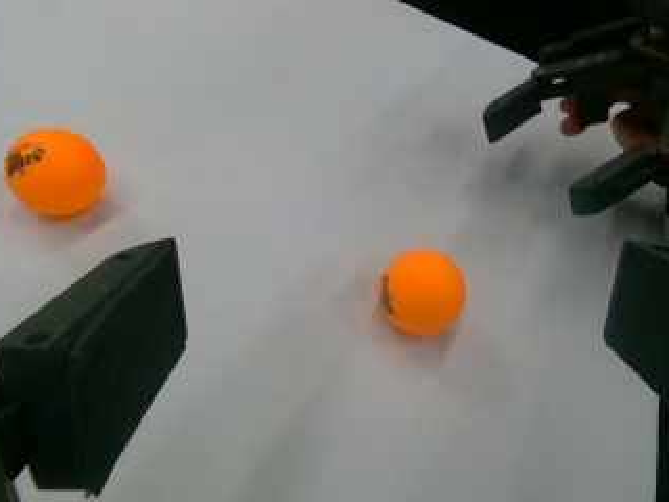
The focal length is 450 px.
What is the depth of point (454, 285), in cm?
19.8
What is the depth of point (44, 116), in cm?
25.9
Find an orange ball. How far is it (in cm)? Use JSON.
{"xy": [55, 172], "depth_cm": 19.4}
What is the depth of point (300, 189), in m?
0.27
